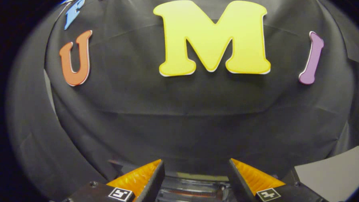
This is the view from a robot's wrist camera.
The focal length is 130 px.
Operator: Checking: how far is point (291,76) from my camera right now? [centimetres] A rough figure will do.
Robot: The camera sees point (291,76) at a depth of 33 centimetres.
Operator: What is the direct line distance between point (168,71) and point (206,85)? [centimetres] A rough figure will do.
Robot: The vector from point (168,71) to point (206,85) has a length of 13 centimetres.
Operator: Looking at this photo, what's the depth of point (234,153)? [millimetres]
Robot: Along the camera's viewing axis, point (234,153) is 490 millimetres out.
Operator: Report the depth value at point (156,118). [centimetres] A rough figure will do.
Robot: Relative to the camera, point (156,118) sits at a depth of 50 centimetres.
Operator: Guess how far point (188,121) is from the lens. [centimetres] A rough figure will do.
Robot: Point (188,121) appears at a camera distance of 48 centimetres.
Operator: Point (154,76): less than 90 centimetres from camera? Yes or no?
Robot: Yes
